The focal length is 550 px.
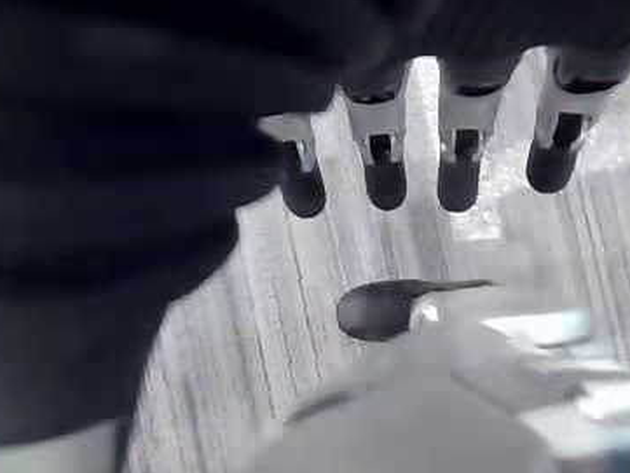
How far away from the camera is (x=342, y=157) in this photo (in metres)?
0.612

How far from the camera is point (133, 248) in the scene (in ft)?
0.219

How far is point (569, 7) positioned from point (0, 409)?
10.0cm

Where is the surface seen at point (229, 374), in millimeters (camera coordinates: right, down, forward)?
(-98, 161, 651)

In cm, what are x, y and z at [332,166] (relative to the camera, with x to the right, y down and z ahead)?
(2.0, -7.7, 61.5)

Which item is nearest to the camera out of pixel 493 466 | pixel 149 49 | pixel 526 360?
pixel 149 49

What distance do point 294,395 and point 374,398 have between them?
1.643 feet

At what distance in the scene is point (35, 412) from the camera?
0.256 ft

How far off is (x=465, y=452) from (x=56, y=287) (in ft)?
0.326

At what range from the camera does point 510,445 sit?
12.9 centimetres

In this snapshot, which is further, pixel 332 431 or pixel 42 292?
pixel 332 431

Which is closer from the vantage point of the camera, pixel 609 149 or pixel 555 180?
pixel 555 180

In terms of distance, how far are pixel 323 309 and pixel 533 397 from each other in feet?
1.543

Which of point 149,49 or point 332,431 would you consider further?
point 332,431

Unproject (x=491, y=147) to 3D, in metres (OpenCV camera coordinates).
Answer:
(0.188, -0.095, 0.575)

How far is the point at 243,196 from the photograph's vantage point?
7.6 cm

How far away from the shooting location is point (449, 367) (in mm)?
192

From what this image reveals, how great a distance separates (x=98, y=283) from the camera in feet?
0.219

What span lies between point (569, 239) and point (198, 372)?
445 mm

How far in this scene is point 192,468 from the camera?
66.5 centimetres

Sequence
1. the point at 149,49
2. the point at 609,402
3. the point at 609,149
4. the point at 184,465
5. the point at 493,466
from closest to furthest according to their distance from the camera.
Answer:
1. the point at 149,49
2. the point at 493,466
3. the point at 609,402
4. the point at 609,149
5. the point at 184,465

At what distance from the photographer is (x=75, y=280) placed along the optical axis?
0.065 metres
